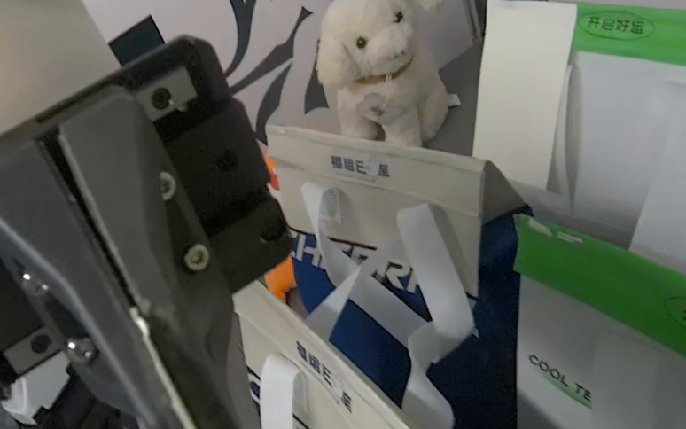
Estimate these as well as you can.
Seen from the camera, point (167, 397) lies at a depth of 10.2 centimeters.
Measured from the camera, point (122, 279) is 11.0 centimeters away.
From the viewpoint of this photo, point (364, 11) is 72.1 centimeters away.
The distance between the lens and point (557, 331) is 34.9 centimeters.
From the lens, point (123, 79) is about 15.4 centimeters away.
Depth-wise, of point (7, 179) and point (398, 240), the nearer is point (7, 179).
